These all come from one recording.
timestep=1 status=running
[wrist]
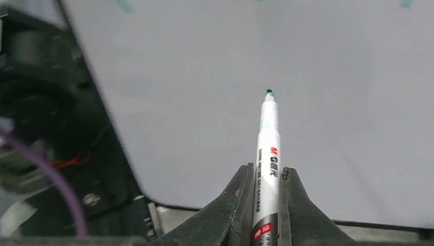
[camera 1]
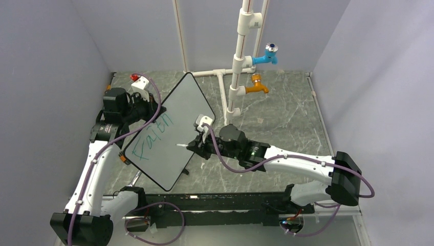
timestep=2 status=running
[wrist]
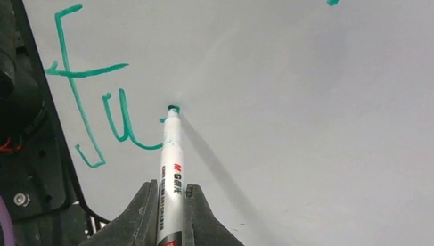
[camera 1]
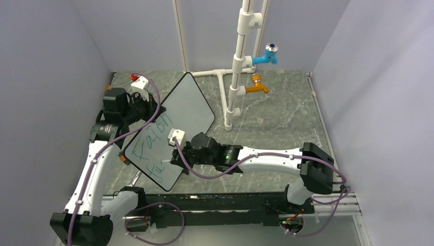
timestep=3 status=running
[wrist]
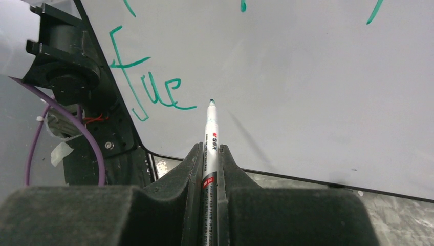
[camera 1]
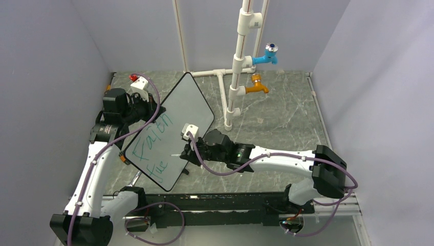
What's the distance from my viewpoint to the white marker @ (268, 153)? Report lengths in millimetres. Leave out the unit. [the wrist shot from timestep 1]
149
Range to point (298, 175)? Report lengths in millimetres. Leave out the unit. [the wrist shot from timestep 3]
275
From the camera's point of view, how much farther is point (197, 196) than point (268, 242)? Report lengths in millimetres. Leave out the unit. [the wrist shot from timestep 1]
233
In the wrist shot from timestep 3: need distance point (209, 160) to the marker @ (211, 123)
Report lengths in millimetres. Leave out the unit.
40
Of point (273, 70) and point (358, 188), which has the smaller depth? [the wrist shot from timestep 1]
point (273, 70)
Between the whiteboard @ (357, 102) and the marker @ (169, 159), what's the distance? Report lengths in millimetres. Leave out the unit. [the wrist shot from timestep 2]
81
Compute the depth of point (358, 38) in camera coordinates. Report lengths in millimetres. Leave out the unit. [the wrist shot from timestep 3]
147
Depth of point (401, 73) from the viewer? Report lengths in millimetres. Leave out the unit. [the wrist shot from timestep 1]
216
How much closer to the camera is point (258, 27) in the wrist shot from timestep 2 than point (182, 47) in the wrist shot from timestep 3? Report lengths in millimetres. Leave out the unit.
30
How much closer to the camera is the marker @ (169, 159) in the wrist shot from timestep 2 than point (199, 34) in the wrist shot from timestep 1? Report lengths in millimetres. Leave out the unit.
95
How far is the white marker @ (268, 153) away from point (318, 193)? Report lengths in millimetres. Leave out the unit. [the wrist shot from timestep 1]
172
